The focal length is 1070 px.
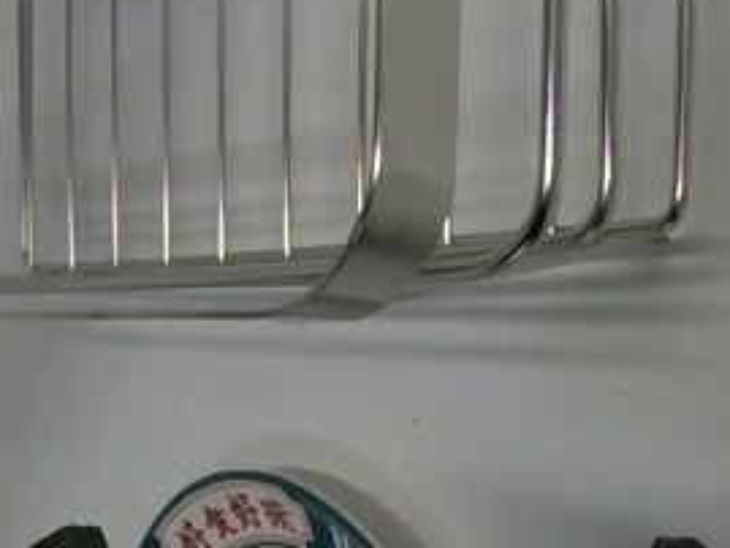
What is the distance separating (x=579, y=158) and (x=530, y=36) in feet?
0.109

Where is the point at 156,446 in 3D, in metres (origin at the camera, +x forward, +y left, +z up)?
(0.376, 0.074, -0.061)

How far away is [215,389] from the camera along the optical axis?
0.348 m

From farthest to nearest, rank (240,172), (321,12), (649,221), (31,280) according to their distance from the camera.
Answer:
(31,280), (240,172), (321,12), (649,221)

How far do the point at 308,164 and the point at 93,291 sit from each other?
12.7 centimetres

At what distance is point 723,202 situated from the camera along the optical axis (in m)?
0.213

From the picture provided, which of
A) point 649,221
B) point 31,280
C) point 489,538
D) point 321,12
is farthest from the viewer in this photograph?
point 31,280

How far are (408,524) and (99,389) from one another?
6.97 inches

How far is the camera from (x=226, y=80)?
13.79 inches

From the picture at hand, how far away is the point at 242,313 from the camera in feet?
1.061

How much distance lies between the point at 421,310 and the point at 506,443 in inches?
1.72

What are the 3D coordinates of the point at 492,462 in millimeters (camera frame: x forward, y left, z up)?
(255, -31, -46)

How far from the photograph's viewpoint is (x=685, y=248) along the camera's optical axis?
8.62 inches

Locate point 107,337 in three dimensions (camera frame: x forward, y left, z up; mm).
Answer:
(406, 97, -25)

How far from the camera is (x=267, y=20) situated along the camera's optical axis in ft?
1.096

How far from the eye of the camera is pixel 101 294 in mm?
403

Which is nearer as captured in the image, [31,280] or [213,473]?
[213,473]

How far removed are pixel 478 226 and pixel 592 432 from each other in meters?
0.059

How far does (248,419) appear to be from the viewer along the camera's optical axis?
13.13 inches

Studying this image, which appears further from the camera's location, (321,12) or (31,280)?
(31,280)

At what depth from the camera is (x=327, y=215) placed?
0.309 meters

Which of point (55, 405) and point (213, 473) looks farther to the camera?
point (55, 405)

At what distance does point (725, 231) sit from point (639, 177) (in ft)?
0.080
